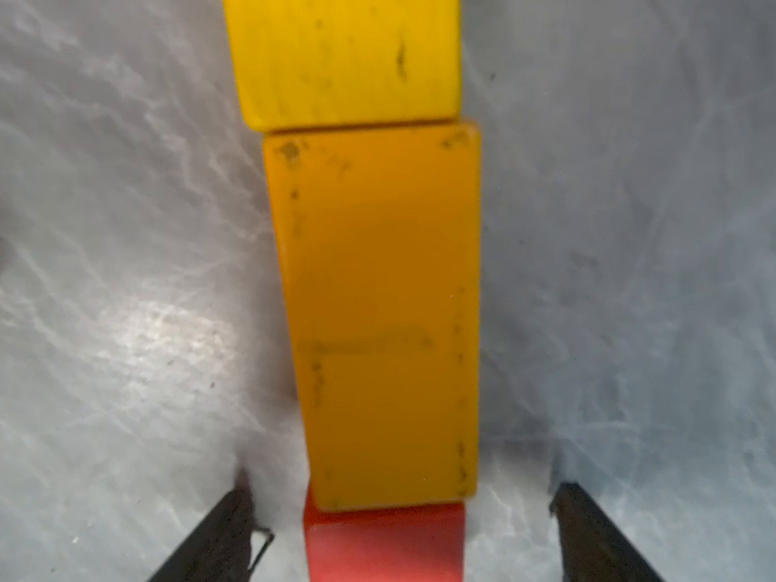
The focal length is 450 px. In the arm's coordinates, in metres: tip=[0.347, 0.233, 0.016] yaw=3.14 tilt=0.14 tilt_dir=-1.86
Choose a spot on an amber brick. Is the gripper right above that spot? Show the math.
Amber brick: pixel (383, 316)
Spot straight below the gripper: (408, 512)
Gap right in the picture ≈ -0.004 m
Gap up in the picture ≈ 0.049 m
Picture right, in the arm's axes = (cos(yaw), sin(yaw)) = (cos(3.14), sin(3.14)) = (-1.000, 0.002)
Picture up, in the arm's axes = (-sin(yaw), cos(yaw)) = (-0.002, -1.000)
Move = gap right · picture right + gap up · picture up = -0.004 · (-1.000, 0.002) + 0.049 · (-0.002, -1.000) = (0.004, -0.049) m
Target = tip + move = (0.347, 0.233) + (0.004, -0.049) = (0.351, 0.184) m
Distance to move = √(0.004² + (-0.049)²) = 0.049 m
Lined up (within 0.02 m)? 0.049 ≥ 0.02, so no
